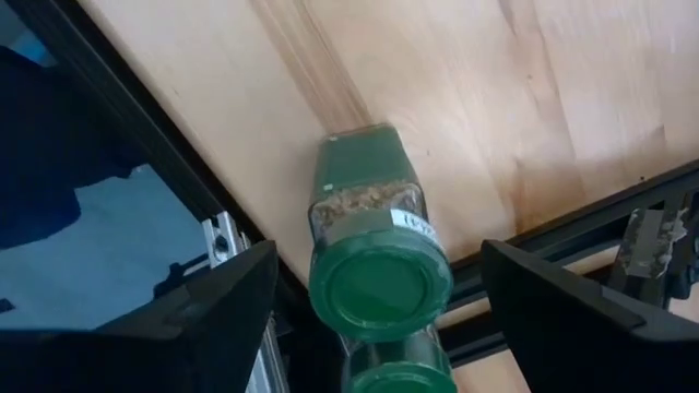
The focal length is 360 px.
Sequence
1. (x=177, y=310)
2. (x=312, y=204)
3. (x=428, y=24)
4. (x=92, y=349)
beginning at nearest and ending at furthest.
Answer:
(x=92, y=349), (x=177, y=310), (x=312, y=204), (x=428, y=24)

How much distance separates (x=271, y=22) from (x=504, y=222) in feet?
0.589

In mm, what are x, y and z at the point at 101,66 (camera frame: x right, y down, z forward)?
(-124, -65, 175)

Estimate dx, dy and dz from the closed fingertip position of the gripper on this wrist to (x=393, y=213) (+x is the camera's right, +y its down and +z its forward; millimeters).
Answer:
(3, -13, 4)

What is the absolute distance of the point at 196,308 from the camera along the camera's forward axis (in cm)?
6.3

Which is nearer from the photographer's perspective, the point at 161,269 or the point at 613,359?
the point at 613,359

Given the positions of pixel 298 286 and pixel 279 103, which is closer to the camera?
pixel 279 103

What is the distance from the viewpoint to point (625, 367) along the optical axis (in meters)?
0.060

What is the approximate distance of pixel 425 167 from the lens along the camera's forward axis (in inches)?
8.23

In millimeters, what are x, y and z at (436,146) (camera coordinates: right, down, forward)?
(49, -28, 203)

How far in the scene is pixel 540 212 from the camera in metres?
0.224

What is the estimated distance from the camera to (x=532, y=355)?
0.282 feet

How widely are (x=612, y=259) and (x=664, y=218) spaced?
0.185ft

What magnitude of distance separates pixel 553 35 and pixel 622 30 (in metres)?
0.034

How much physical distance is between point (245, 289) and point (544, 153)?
0.193 metres

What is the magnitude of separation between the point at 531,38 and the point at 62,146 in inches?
10.22

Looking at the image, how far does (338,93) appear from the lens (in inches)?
7.38

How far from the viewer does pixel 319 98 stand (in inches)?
7.42

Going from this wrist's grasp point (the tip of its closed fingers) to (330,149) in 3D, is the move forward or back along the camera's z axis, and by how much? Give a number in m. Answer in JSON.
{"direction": "forward", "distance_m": 0.072}

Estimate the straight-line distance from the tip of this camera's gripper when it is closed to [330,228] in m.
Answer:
0.020

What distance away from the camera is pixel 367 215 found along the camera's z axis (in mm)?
114

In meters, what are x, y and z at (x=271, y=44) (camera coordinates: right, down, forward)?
(-0.039, -0.075, 0.176)

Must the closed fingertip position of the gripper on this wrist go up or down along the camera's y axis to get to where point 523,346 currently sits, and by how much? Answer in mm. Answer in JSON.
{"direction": "down", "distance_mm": 20}

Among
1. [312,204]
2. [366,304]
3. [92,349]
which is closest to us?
[92,349]

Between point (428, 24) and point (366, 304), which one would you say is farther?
point (428, 24)

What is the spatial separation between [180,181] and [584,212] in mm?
245

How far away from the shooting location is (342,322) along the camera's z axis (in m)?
0.117
